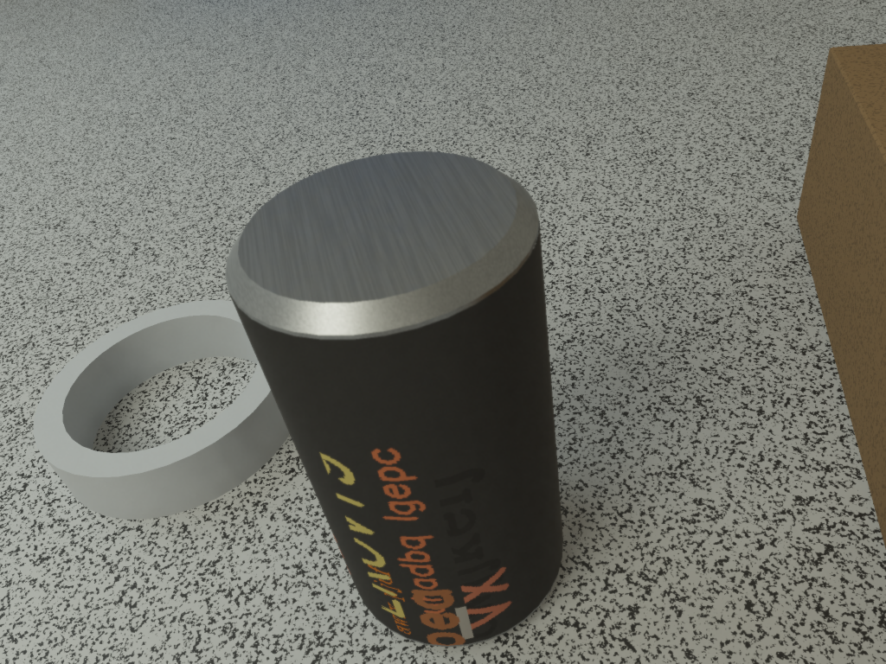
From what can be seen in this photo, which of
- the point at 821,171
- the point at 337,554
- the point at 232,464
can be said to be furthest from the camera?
the point at 821,171

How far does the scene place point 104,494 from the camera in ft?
0.799

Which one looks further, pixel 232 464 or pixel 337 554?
pixel 232 464

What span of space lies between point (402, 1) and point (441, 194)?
659mm

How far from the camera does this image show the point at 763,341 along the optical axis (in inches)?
10.73

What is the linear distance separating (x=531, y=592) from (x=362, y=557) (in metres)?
0.049

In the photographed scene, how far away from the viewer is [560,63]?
0.527 meters

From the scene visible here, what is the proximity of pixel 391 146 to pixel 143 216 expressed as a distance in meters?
0.162

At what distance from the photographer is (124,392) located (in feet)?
1.000

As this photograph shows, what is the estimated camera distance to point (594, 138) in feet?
1.393

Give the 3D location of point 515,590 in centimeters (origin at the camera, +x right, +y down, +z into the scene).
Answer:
(1.9, 6.8, 18.5)

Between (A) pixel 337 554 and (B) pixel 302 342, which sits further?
(A) pixel 337 554

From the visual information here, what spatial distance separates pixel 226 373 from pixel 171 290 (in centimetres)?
8.5

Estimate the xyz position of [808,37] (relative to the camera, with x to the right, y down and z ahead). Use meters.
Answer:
(0.256, -0.207, 0.494)

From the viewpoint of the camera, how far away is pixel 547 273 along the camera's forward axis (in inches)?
12.89

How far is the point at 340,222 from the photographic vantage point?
0.145 meters

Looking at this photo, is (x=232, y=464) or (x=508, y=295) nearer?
(x=508, y=295)

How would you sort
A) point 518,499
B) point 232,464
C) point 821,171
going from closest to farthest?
point 518,499, point 232,464, point 821,171

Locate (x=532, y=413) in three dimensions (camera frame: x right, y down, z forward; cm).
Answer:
(2.0, 1.8, 15.6)

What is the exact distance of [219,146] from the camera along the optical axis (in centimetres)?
50.4

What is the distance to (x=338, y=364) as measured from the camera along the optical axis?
128mm

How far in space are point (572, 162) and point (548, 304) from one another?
133 millimetres
